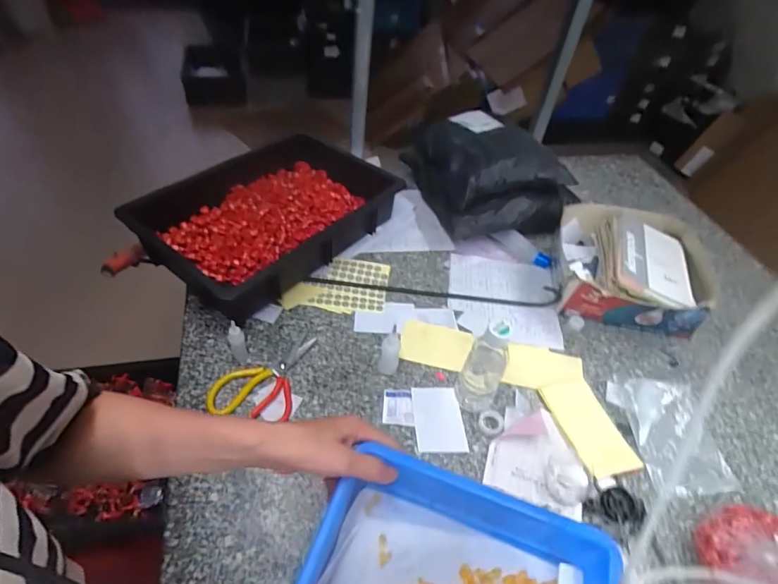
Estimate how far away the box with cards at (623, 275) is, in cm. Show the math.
Edge pixels: (554, 272), (714, 272)
Actual size ≈ 30.8 cm
Size in pixels = 714 - 554 = 160 px
Focal length ≈ 460 px
Distance = focal length * actual size / size in pixels = 460 * 30.8 / 160 = 88.5 cm
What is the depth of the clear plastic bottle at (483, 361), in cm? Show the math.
Edge pixels: (501, 320), (467, 411)
Actual size ≈ 13.8 cm
Size in pixels = sqrt((501 - 467)^2 + (411 - 320)^2) = 97 px
Distance = focal length * actual size / size in pixels = 460 * 13.8 / 97 = 65.4 cm
